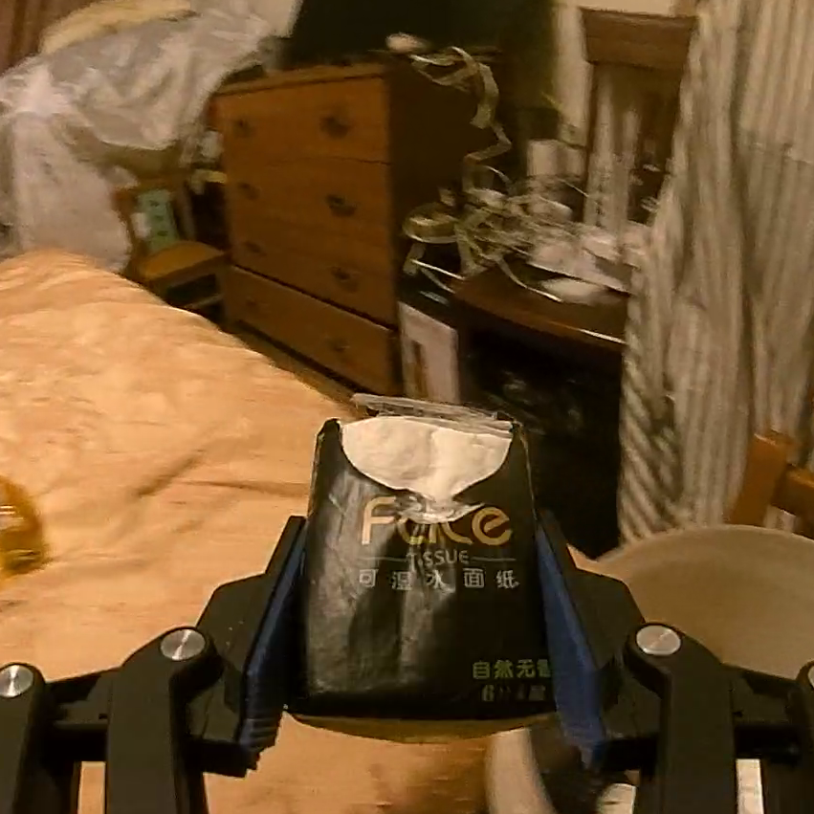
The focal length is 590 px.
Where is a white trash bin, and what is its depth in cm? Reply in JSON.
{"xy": [779, 603], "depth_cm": 32.2}
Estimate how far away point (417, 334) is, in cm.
129.9
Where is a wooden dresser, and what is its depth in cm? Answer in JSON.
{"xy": [313, 220], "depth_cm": 141.0}
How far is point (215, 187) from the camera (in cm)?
174.8
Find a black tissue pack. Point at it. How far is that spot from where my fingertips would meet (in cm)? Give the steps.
Where the fingertips would meet: pixel (421, 544), depth ~ 13.1 cm
Black tissue pack: pixel (419, 552), depth ~ 10.4 cm
Ahead = object depth - fingertip depth = 10.4 - 13.1 = -2.7 cm
Right of the fingertips ~ 0.0 cm
Down from the fingertips ~ -0.6 cm
Distance = sqrt(ahead**2 + right**2 + down**2) = sqrt((-2.7)**2 + 0.0**2 + (-0.6)**2) = 2.8 cm
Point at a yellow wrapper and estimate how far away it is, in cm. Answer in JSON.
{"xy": [9, 534], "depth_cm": 32.4}
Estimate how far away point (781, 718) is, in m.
0.062
